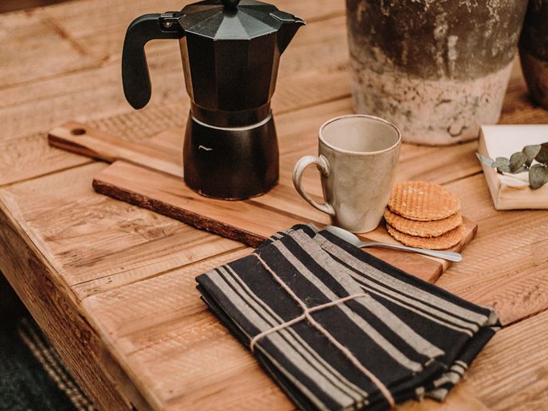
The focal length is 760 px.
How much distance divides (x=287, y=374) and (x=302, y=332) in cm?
5

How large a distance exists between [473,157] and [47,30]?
2.66 feet

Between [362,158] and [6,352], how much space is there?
3.07ft

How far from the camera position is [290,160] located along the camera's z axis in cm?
104

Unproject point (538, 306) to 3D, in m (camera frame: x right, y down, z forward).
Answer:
(0.28, 0.11, 0.80)

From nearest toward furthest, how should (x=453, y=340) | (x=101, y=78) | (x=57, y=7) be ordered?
(x=453, y=340), (x=101, y=78), (x=57, y=7)

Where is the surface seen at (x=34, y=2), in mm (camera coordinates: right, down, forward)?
(-771, -652, 2479)

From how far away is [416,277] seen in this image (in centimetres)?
78

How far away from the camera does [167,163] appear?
1008 millimetres

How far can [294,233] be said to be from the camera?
839mm

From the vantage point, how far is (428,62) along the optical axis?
101 cm

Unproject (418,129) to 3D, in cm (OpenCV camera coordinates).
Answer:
(20, -11, 108)

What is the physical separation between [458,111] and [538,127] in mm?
111

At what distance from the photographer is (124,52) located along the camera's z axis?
0.88 metres

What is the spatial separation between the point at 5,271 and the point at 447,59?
65 cm

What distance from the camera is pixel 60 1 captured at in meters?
2.51

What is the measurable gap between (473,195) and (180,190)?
0.38 meters

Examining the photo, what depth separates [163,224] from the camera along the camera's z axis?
920mm

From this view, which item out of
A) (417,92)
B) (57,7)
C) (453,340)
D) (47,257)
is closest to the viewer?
(453,340)

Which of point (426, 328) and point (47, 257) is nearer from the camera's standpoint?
point (426, 328)

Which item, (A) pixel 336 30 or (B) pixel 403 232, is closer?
(B) pixel 403 232

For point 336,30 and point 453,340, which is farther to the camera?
point 336,30

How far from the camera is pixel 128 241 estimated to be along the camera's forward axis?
2.91ft
